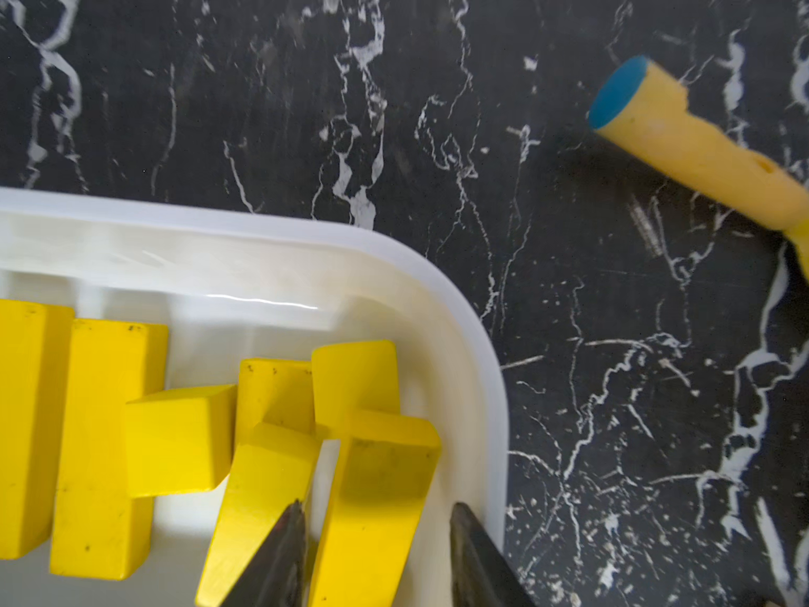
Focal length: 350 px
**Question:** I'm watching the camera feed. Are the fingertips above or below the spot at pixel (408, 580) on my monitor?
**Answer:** above

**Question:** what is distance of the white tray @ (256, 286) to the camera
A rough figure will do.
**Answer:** 0.14 meters

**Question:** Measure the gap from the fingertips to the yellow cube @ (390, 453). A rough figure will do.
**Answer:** 0.02 meters

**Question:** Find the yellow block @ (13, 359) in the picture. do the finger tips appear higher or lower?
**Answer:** lower

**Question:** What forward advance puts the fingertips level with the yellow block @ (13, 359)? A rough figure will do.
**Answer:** 0.05 meters

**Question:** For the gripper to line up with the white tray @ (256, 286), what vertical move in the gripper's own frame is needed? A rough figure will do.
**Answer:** up: 0.04 meters

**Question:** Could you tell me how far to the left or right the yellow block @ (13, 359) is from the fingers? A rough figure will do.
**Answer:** left: 0.14 meters

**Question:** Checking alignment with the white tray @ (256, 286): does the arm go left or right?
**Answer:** left

